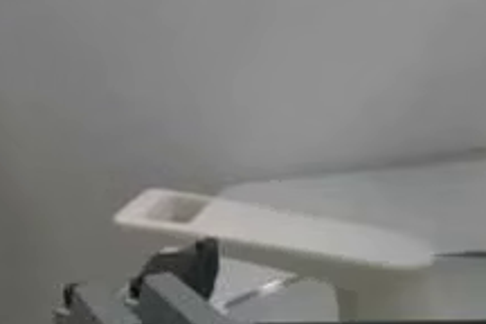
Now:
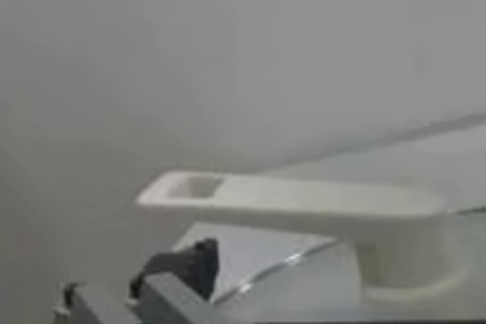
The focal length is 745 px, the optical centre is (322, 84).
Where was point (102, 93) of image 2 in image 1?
[101, 87]
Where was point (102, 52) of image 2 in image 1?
[105, 46]
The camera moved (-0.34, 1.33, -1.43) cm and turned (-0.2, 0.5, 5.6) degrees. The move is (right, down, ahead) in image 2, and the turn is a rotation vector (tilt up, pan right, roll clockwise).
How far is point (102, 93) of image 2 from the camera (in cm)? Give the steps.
Match in image 1: (101, 87)
Lens distortion: small
With the camera's turn undone = (101, 87) rotated by (0.2, -0.5, -5.6) degrees = (95, 106)
Parallax in y = 106 - 93 = 13 px
Pixels from centre = 106 - 84 = 22 px
Depth = (focal length * move down - pixels from centre * move ahead) / parallax = (745 * 1.33 - 22 * (-1.43)) / 13 = (990.85 - (-31.46)) / 13 = 1022.31 / 13 = 78.6 cm
